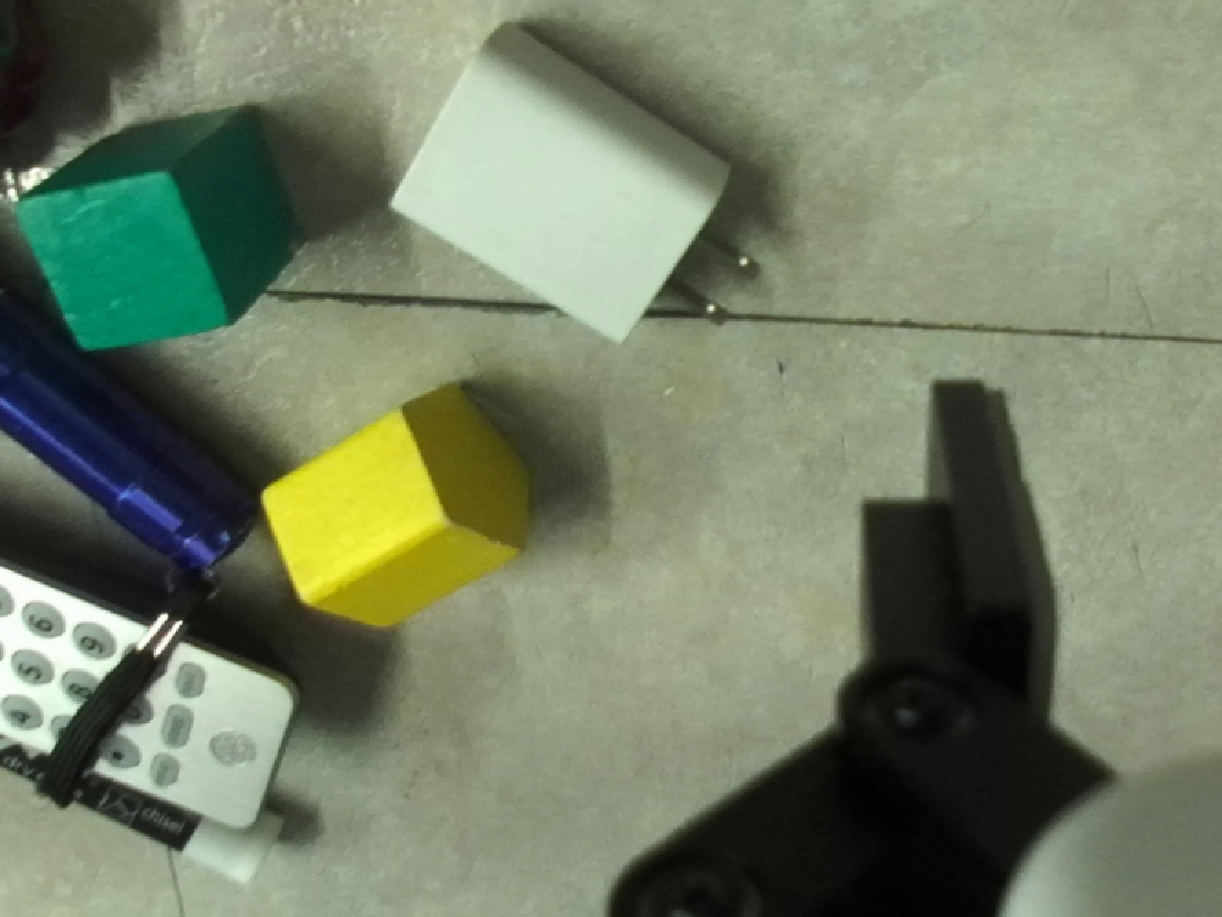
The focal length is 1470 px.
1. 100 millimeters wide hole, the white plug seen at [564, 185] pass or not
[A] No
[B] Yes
B
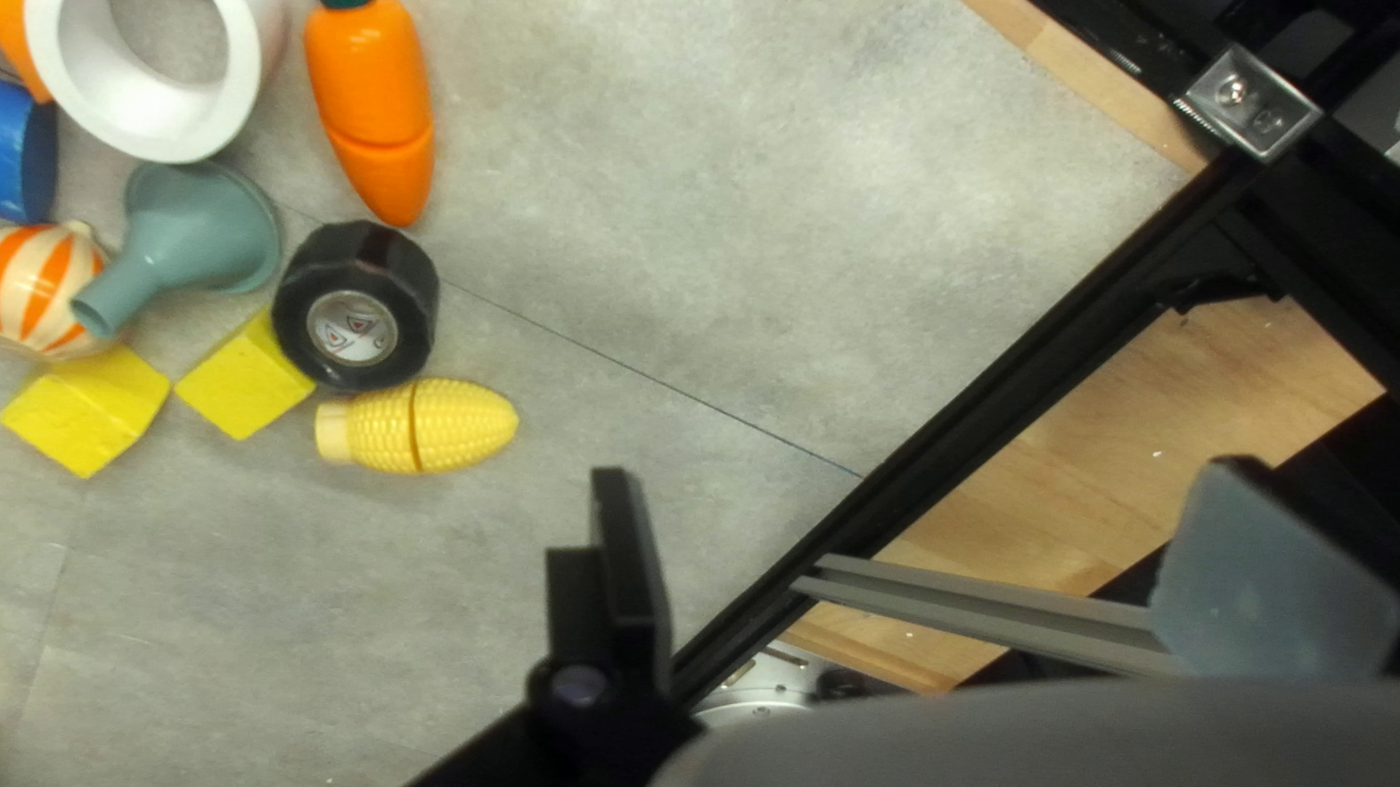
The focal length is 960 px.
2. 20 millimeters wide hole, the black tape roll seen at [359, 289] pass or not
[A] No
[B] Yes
A
